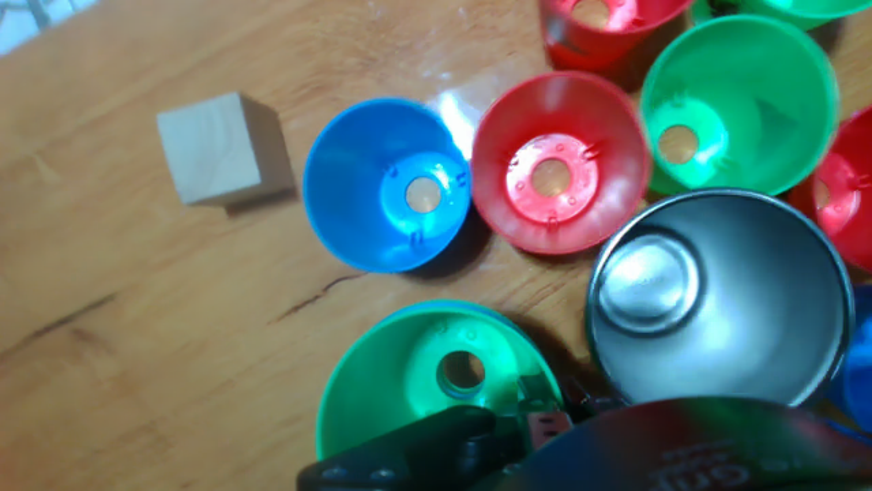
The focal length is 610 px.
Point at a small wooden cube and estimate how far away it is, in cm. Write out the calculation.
Pixel: (211, 147)
Edges: (169, 169), (282, 137)
Size in the image = √((282 − 169)² + (169 − 137)²) = 117 px
Physical size ≈ 6.5 cm
Depth = focal length × physical size / size in the image = 610 × 6.5 / 117 = 33.9 cm
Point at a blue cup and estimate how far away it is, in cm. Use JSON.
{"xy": [386, 184], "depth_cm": 36.4}
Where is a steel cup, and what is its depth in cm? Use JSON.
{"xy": [715, 300], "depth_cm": 33.0}
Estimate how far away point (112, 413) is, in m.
0.396
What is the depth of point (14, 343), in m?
0.401
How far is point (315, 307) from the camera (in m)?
0.377
